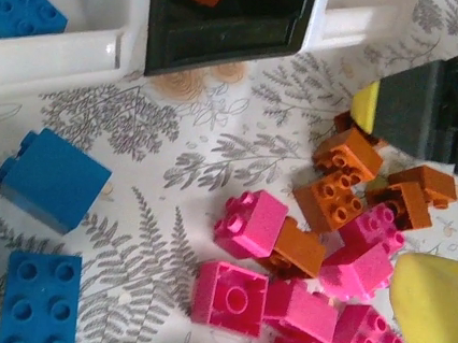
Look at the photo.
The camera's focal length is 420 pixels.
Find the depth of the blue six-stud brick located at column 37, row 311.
7.0 inches

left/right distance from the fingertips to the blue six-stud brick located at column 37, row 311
Left by 2.4 inches

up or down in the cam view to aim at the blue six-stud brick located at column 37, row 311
Down

